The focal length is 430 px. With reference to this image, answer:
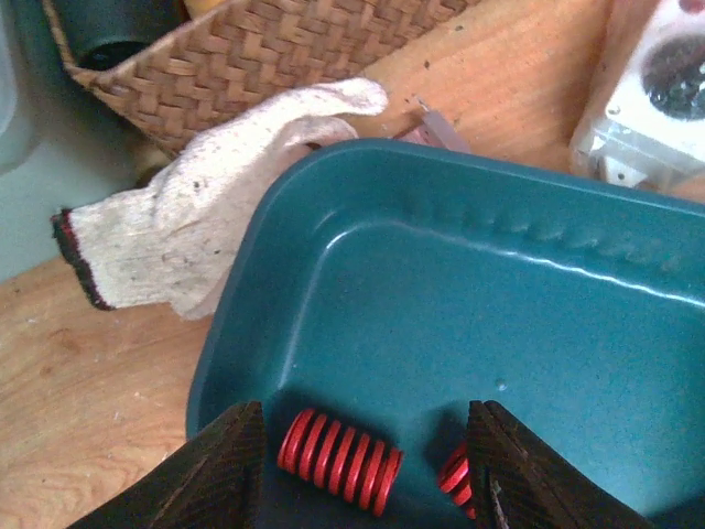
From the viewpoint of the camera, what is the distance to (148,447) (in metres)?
0.230

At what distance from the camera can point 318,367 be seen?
22.3 centimetres

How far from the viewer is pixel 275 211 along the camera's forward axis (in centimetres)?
18.2

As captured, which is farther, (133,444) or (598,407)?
(133,444)

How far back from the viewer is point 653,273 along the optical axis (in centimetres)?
20.1

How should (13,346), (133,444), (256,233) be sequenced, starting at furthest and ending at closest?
(13,346), (133,444), (256,233)

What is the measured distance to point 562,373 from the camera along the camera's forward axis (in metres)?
0.206

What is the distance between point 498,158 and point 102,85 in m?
0.198

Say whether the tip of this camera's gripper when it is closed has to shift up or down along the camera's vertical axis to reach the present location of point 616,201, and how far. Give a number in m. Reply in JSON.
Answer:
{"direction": "up", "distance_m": 0.059}

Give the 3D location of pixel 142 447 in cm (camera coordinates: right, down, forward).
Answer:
(-11.8, 9.6, 23.0)

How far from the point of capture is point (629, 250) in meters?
0.191

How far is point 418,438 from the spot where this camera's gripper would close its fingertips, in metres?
0.126

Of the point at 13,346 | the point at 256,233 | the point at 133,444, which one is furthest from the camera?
the point at 13,346

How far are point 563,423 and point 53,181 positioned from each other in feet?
0.858

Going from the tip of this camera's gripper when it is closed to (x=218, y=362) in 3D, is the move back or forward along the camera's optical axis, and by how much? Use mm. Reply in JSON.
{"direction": "forward", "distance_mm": 77}

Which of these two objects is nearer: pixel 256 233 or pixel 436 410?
pixel 256 233

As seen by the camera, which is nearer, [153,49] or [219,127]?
[153,49]

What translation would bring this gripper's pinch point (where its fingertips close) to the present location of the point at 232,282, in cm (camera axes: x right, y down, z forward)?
(-5.2, -2.8, 7.8)

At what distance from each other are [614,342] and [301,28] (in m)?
0.214

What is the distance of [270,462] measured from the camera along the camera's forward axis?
20.1 centimetres

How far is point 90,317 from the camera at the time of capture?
0.825 feet

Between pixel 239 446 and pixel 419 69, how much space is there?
244 millimetres

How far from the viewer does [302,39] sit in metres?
0.211

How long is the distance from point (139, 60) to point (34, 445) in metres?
0.216

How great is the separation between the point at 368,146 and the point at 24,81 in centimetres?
13.8

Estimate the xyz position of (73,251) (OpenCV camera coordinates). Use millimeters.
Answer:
(-148, -9, 220)

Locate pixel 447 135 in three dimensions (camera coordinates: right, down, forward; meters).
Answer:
(0.046, -0.071, 0.227)
